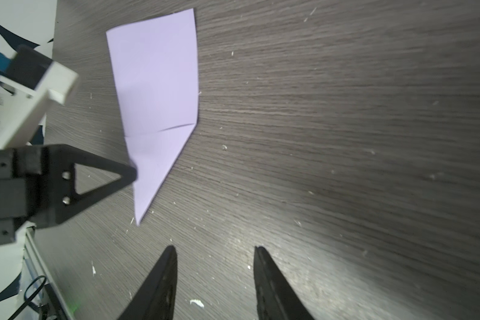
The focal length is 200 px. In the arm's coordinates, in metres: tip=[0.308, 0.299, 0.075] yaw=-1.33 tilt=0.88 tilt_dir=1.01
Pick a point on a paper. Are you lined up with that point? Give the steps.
Paper: at (157, 88)
Going straight down, the gripper lands at: (268, 226)
Error right in the image ≈ -0.119 m
Error up in the image ≈ 0.116 m
Image right, in the arm's axes = (cos(yaw), sin(yaw)) = (cos(-1.33), sin(-1.33)) = (0.238, -0.971)
Image up, in the arm's axes = (-sin(yaw), cos(yaw)) = (0.971, 0.238)
Move = error right × image right + error up × image up = -0.119 × (0.238, -0.971) + 0.116 × (0.971, 0.238) = (0.084, 0.143) m
New position = tip + move = (0.308, 0.299) + (0.084, 0.143) = (0.392, 0.442) m
Length of the move = √(0.084² + 0.143²) = 0.166 m
Lined up (within 0.02 m)? 0.166 ≥ 0.02, so no
